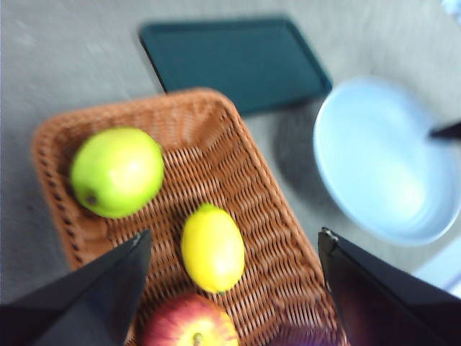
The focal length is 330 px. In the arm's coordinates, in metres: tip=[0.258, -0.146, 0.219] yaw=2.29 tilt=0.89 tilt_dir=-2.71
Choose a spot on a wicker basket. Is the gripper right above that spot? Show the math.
Wicker basket: at (215, 165)
Going straight down, the gripper lands at: (163, 299)
Offset right in the picture ≈ 0.042 m
Offset up in the picture ≈ 0.145 m
Picture right, in the arm's axes = (cos(yaw), sin(yaw)) = (cos(2.29), sin(2.29)) = (-0.659, 0.752)
Picture up, in the arm's axes = (-sin(yaw), cos(yaw)) = (-0.752, -0.659)
Move = offset right × picture right + offset up × picture up = 0.042 × (-0.659, 0.752) + 0.145 × (-0.752, -0.659) = (-0.137, -0.064) m
Goal = tip + move = (0.258, -0.146) + (-0.137, -0.064) = (0.121, -0.210) m
Length of the move = √((-0.137)² + (-0.064)²) = 0.151 m
Lined up (within 0.02 m)? 0.151 ≥ 0.02, so no
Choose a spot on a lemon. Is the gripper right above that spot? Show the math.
Lemon: at (212, 241)
Going straight down, the gripper lands at: (163, 299)
Offset right in the picture ≈ 0.029 m
Offset up in the picture ≈ 0.041 m
Picture right, in the arm's axes = (cos(yaw), sin(yaw)) = (cos(2.29), sin(2.29)) = (-0.659, 0.752)
Picture up, in the arm's axes = (-sin(yaw), cos(yaw)) = (-0.752, -0.659)
Move = offset right × picture right + offset up × picture up = 0.029 × (-0.659, 0.752) + 0.041 × (-0.752, -0.659) = (-0.050, -0.005) m
Goal = tip + move = (0.258, -0.146) + (-0.050, -0.005) = (0.208, -0.151) m
Length of the move = √((-0.050)² + (-0.005)²) = 0.050 m
Lined up (within 0.02 m)? 0.050 ≥ 0.02, so no
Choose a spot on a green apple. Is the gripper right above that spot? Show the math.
Green apple: at (117, 166)
Going straight down, the gripper lands at: (163, 299)
Offset right in the picture ≈ -0.056 m
Offset up in the picture ≈ 0.091 m
Picture right, in the arm's axes = (cos(yaw), sin(yaw)) = (cos(2.29), sin(2.29)) = (-0.659, 0.752)
Picture up, in the arm's axes = (-sin(yaw), cos(yaw)) = (-0.752, -0.659)
Move = offset right × picture right + offset up × picture up = -0.056 × (-0.659, 0.752) + 0.091 × (-0.752, -0.659) = (-0.032, -0.102) m
Goal = tip + move = (0.258, -0.146) + (-0.032, -0.102) = (0.226, -0.248) m
Length of the move = √((-0.032)² + (-0.102)²) = 0.107 m
Lined up (within 0.02 m)? 0.107 ≥ 0.02, so no
